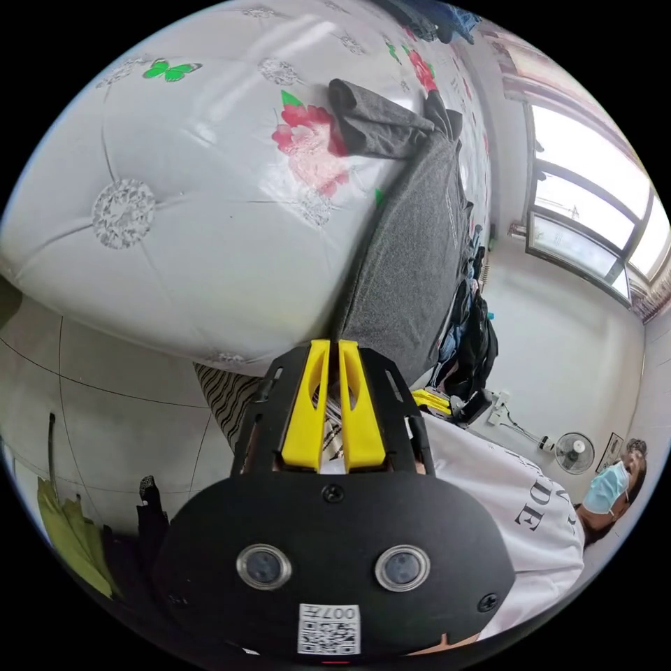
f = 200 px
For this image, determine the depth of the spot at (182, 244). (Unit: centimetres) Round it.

Its depth is about 7 centimetres.

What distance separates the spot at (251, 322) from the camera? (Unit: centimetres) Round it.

That's 12 centimetres.

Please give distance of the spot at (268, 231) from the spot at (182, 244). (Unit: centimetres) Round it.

My estimate is 5 centimetres.

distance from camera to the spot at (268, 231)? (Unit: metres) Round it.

Close to 0.10 metres.

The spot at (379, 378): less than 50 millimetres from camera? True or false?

false

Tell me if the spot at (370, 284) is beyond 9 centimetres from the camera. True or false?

true

